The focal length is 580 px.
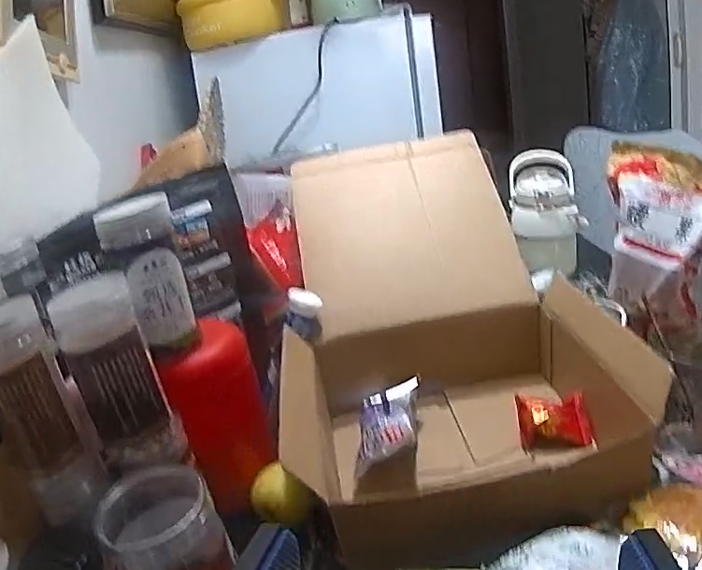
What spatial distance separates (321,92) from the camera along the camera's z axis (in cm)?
116.0

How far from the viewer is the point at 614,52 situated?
206.9 cm

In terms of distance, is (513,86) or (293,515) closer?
(293,515)

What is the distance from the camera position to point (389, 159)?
67.6cm

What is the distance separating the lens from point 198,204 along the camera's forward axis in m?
0.53

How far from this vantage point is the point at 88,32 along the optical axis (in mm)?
771

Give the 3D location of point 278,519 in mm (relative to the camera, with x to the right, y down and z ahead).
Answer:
(-61, 178, 418)

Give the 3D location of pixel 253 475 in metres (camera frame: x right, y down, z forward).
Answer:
(-0.085, 0.156, 0.460)

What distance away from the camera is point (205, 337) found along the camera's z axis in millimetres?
448

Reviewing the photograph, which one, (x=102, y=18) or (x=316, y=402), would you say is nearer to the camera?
(x=316, y=402)

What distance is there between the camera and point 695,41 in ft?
5.66

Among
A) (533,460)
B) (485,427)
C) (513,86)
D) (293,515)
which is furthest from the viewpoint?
(513,86)

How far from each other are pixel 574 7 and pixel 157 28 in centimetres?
269.8

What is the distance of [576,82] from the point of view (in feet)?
10.00

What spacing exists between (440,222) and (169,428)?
14.37 inches

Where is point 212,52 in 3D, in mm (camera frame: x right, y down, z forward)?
(-303, -493, 1122)

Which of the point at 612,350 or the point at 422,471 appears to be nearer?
the point at 612,350

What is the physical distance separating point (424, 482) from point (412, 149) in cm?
40.0

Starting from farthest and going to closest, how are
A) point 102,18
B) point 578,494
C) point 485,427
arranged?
point 102,18 > point 485,427 > point 578,494

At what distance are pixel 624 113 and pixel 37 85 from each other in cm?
216.4

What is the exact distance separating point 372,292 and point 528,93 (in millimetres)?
3556

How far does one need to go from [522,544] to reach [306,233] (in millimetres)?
394

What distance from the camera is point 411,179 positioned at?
0.65m
